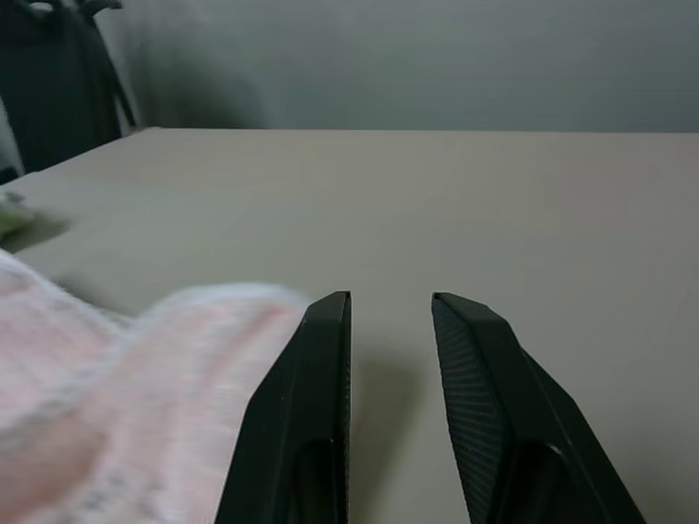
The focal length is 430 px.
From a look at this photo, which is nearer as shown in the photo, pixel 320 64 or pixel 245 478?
pixel 245 478

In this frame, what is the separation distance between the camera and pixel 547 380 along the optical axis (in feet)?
0.220

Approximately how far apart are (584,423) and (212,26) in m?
0.929

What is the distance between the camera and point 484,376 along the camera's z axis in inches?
2.60

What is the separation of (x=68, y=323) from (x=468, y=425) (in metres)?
0.225

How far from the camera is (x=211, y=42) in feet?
2.692

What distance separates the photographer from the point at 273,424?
6.1 centimetres

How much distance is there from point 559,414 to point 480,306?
1.10 inches

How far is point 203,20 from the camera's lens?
0.811 m

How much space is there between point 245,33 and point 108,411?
2.643 feet

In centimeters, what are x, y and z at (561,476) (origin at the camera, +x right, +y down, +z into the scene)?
(2.9, 2.9, 5.8)

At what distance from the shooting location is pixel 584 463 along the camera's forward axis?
57 mm

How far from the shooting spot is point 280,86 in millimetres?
819

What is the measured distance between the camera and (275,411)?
0.205ft

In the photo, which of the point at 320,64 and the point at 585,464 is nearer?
the point at 585,464

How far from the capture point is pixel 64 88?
82.8 centimetres

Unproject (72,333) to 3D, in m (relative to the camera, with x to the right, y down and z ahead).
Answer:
(-0.138, 0.036, 0.218)

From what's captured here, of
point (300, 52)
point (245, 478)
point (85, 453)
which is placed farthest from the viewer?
point (300, 52)

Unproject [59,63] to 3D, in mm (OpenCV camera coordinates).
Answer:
(-541, -378, 814)

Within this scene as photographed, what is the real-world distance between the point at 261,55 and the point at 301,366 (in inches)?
33.71

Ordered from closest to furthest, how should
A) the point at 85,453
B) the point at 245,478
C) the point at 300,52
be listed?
1. the point at 245,478
2. the point at 85,453
3. the point at 300,52

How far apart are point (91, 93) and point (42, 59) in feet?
0.422

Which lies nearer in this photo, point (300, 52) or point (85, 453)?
point (85, 453)
